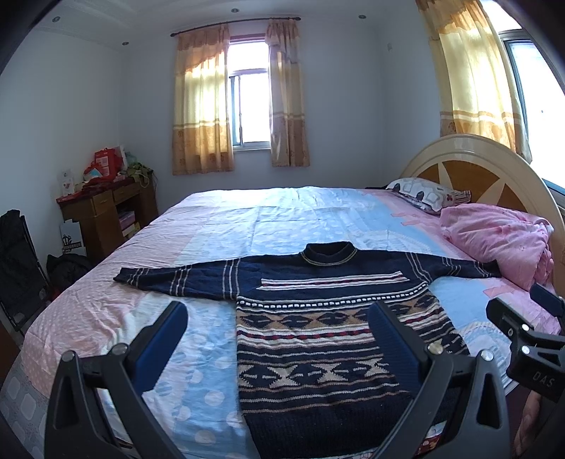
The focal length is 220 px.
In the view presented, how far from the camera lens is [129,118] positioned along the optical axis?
6.588 ft

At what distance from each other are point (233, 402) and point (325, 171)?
241.9 cm

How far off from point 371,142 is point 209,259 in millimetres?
2385

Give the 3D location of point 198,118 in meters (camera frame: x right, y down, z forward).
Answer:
(-0.872, -1.383, 2.039)

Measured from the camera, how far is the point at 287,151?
218.7cm

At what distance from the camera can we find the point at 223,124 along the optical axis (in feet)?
6.850

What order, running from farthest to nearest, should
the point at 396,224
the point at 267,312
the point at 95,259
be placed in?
the point at 95,259 > the point at 396,224 > the point at 267,312

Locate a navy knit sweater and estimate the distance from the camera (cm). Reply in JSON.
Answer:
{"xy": [318, 339], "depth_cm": 36.5}

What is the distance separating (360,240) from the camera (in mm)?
770

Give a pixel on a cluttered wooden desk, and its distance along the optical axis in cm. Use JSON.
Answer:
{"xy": [106, 208], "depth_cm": 150.2}

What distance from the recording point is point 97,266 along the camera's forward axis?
2.043ft

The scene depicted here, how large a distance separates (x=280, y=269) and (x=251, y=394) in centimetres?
38.4

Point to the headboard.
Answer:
(477, 170)

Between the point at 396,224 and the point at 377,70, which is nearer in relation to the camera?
the point at 396,224

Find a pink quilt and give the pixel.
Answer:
(494, 244)

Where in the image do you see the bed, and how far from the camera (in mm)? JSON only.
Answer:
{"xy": [268, 215], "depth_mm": 1032}

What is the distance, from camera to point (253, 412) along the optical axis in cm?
23.2

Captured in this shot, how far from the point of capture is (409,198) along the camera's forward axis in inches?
49.68

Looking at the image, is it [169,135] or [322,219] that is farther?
[169,135]

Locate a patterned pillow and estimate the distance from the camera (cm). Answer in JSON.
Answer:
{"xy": [424, 194], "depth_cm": 109.2}

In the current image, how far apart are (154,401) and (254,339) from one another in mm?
215

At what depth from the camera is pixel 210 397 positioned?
10.24 inches

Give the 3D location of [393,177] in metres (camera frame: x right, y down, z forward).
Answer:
(1.301, -0.701, 2.066)
